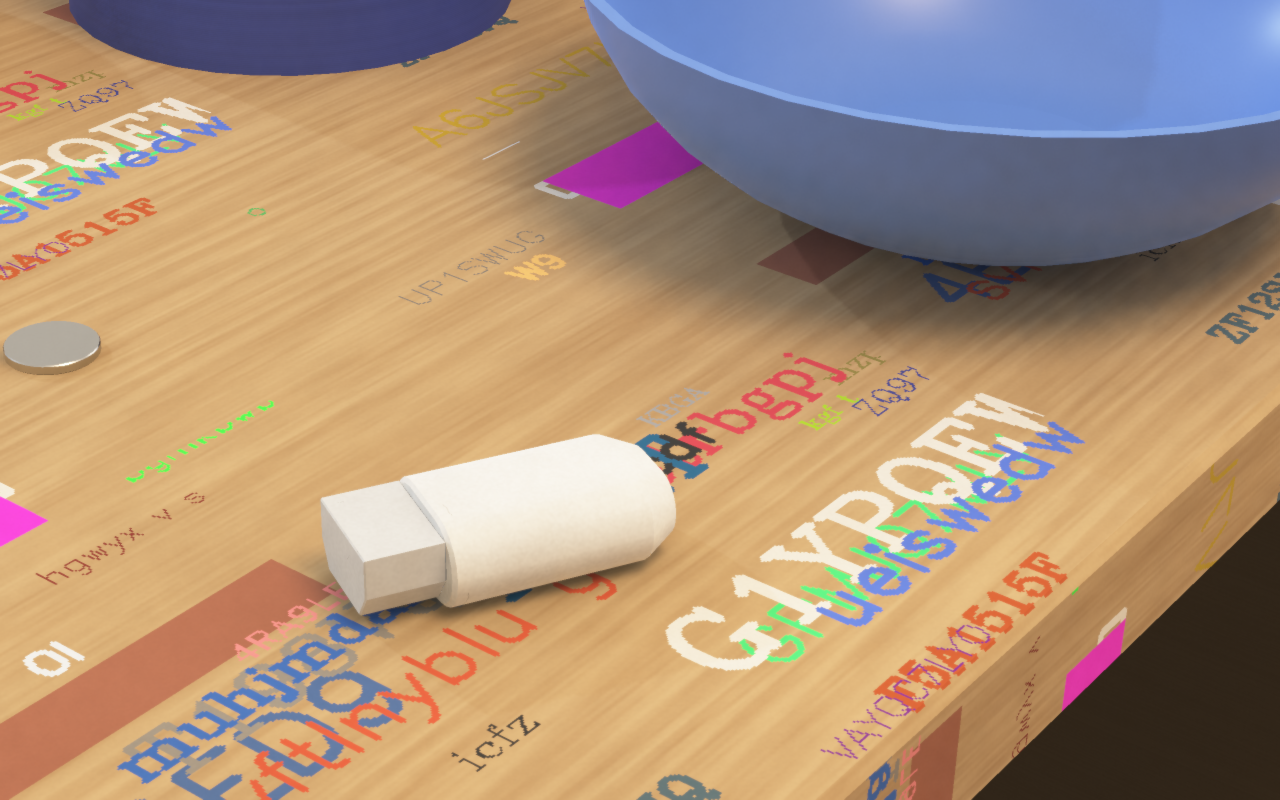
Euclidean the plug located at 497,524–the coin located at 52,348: 118 mm.
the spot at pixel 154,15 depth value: 596 mm.
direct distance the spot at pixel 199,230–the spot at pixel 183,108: 65 mm.
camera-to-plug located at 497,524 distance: 401 mm.
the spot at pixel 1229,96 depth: 565 mm.
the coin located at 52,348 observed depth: 474 mm.
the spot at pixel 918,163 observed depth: 461 mm.
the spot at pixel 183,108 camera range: 579 mm.
